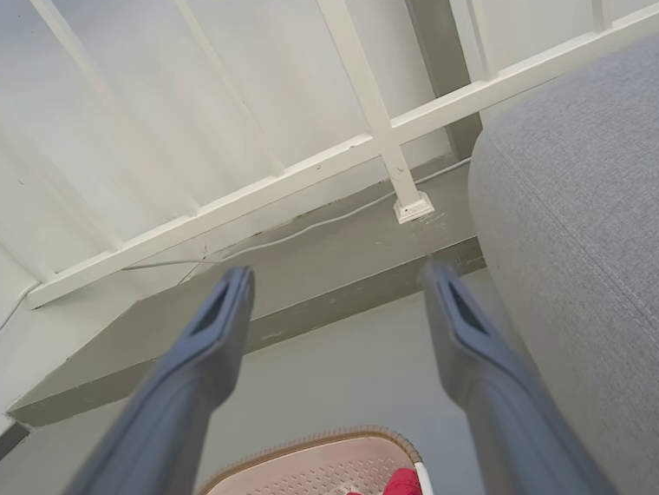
**Question:** Determine the distance from the spot at pixel (182, 89) to the spot at pixel (86, 194). In cm, please. Answer in a sentence.
**Answer:** The vector from the spot at pixel (182, 89) to the spot at pixel (86, 194) has a length of 37.9 centimetres.

**Question:** camera to the spot at pixel (182, 89) distance pls
In cm, please. Answer in a sentence.
**Answer:** The spot at pixel (182, 89) appears at a camera distance of 92.7 centimetres.

**Question:** Estimate how far from the lens the spot at pixel (368, 178) is. In cm, please. Answer in a sentence.
**Answer:** The spot at pixel (368, 178) appears at a camera distance of 103.6 centimetres.

**Question:** Need depth of the spot at pixel (398, 356) from the camera. In cm, please. Answer in a sentence.
**Answer:** From the viewpoint of this photo, the spot at pixel (398, 356) is 68.6 centimetres away.

